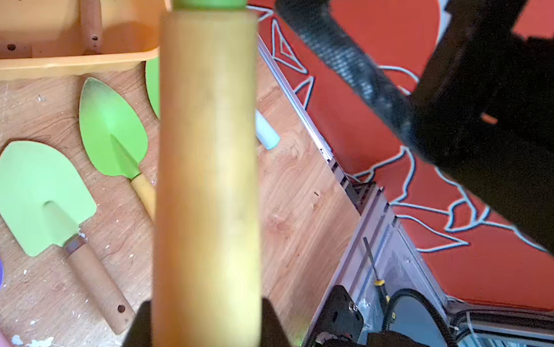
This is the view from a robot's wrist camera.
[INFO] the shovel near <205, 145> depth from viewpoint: 6 centimetres.
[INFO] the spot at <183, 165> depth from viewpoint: 7 centimetres.
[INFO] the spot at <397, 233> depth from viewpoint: 73 centimetres.
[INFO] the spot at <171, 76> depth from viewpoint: 6 centimetres.
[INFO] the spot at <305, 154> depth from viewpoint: 58 centimetres.
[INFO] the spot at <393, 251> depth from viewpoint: 70 centimetres.
